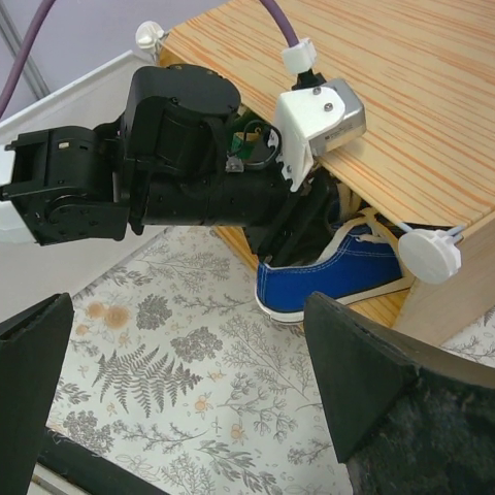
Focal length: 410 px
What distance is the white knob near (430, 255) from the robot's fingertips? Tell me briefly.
From the fingertips, the distance to the white knob near (430, 255) comes to 16.8 centimetres.
